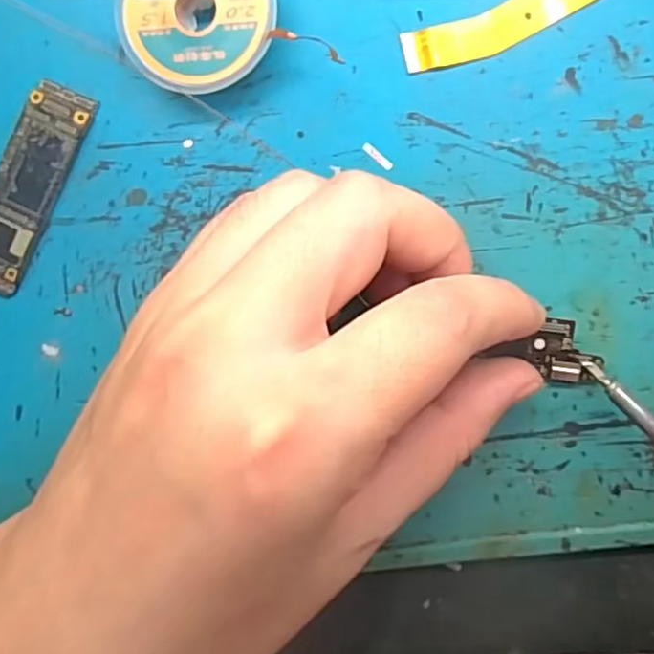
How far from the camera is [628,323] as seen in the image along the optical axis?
0.170m

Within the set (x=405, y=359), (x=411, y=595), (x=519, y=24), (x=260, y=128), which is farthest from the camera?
(x=411, y=595)

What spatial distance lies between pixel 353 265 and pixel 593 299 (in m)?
0.079

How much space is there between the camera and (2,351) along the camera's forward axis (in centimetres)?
20.6

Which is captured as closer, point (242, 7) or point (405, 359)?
point (405, 359)

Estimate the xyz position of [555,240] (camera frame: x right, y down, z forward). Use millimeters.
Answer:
(66, -25, 170)

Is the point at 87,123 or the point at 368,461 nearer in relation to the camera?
the point at 368,461

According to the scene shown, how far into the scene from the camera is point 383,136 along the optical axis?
0.172m

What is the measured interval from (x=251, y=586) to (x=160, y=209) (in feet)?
0.354

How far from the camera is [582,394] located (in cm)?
17.6

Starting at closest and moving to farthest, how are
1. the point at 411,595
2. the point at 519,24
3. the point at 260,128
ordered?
1. the point at 519,24
2. the point at 260,128
3. the point at 411,595

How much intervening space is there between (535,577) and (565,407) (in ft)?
0.167

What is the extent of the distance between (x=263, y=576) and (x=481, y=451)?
0.079 metres

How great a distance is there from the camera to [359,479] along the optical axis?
12.4cm

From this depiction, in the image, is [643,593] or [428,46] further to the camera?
[643,593]

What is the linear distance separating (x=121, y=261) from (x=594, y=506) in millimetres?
155

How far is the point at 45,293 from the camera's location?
200 millimetres

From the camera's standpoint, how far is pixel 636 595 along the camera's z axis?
187 millimetres

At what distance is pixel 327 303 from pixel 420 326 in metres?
0.021

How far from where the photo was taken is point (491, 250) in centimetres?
17.3

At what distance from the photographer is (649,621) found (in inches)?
7.36

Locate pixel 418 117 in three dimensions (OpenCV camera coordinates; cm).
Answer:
(2.6, -6.1, 16.9)

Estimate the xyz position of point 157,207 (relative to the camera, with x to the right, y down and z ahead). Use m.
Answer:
(-0.050, -0.037, 0.189)
